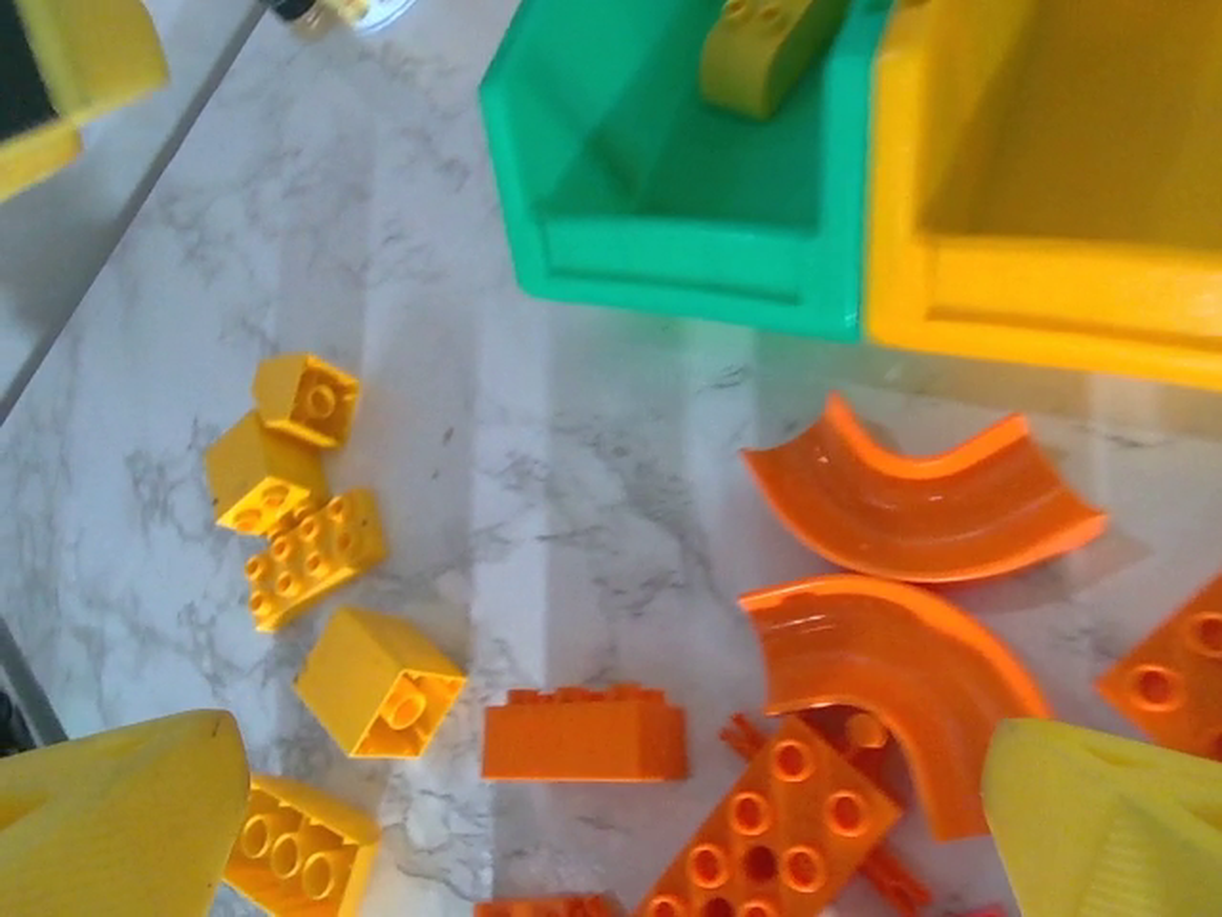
Prompt: Consider two statements: the orange brick at [575, 734] is to the right of the yellow brick at [375, 682], and the orange brick at [575, 734] is to the left of the yellow brick at [375, 682]. Which statement fails, the second claim or the first claim? Format: JSON
Response: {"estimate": "the second claim"}

Prompt: Suppose the orange brick at [575, 734] is rotated so it points at the yellow brick at [375, 682]. Does it then point left or right in the camera's view? Format: JSON
Response: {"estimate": "left"}

